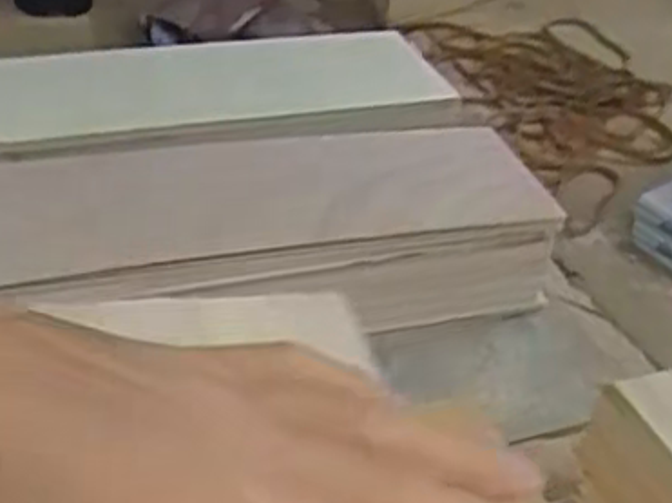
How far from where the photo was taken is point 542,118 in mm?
842

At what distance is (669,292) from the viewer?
713mm

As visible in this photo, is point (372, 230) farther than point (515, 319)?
No

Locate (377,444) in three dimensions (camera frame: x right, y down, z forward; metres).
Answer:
(0.009, 0.044, 0.252)

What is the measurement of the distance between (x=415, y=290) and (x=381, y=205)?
0.062m

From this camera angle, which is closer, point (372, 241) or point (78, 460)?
point (78, 460)

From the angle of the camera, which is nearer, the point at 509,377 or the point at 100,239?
the point at 100,239

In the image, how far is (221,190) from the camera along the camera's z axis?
22.67 inches

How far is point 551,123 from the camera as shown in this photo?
837 millimetres

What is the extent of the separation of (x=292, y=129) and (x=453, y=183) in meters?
0.096

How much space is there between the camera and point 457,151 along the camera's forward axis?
63.8 centimetres

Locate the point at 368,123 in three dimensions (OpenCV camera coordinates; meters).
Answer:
(0.019, -0.074, 0.655)

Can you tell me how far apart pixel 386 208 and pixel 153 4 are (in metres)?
0.386

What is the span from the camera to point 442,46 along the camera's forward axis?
3.076 feet

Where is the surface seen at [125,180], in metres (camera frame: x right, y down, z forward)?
(-0.109, -0.037, 0.576)

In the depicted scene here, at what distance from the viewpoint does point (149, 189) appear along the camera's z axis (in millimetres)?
575

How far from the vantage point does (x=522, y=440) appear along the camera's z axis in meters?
0.583

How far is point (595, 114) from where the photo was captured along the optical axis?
0.858 m

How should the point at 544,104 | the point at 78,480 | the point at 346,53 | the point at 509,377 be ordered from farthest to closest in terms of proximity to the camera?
the point at 544,104
the point at 346,53
the point at 509,377
the point at 78,480

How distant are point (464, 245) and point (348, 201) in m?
0.065

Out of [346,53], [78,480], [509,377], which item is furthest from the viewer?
[346,53]

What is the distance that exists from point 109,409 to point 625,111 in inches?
29.01

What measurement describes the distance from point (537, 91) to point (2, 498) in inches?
28.70
